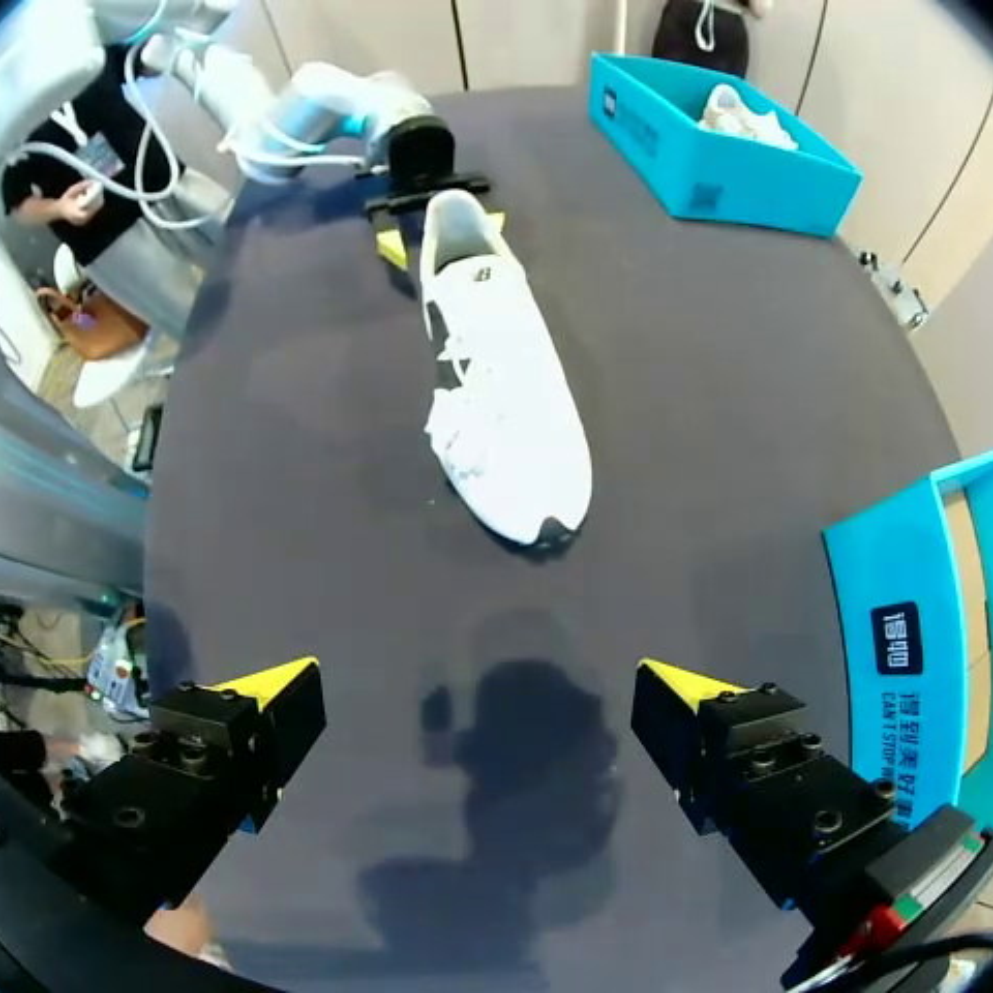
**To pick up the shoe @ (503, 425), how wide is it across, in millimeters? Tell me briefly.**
Maybe 90 millimetres.

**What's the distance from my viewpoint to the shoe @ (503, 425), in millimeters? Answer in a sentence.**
Its depth is about 279 millimetres.

